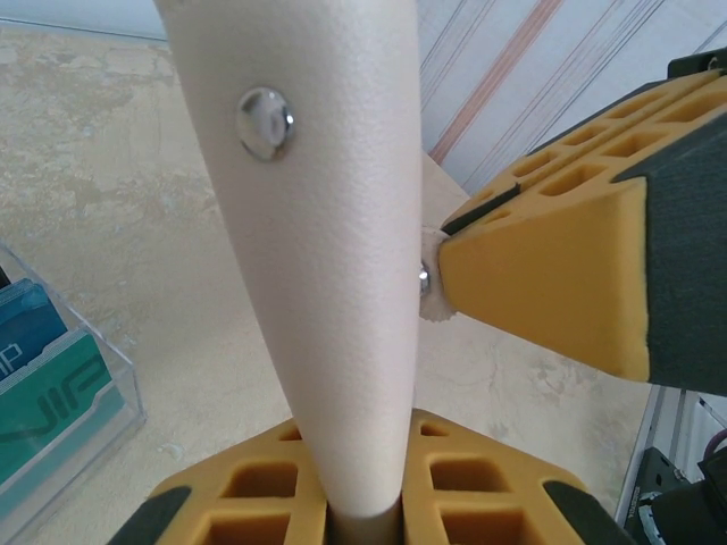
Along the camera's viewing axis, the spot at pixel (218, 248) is 14.8 inches out.
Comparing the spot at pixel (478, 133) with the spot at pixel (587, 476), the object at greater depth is the spot at pixel (478, 133).
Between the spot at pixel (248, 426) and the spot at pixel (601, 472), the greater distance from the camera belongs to the spot at pixel (601, 472).
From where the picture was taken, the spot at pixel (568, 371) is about 20.1 inches away.
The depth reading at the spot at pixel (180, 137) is 17.5 inches.
